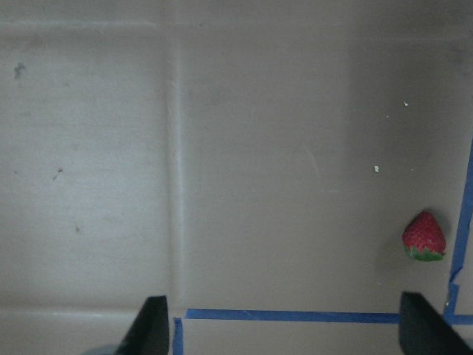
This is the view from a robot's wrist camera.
Input: which way to nudge the arm for the red strawberry, left or right
Output: The red strawberry? right.
Input: Advance the TCP 300 millimetres along its approach direction: would it remain short of the red strawberry?
Output: nope
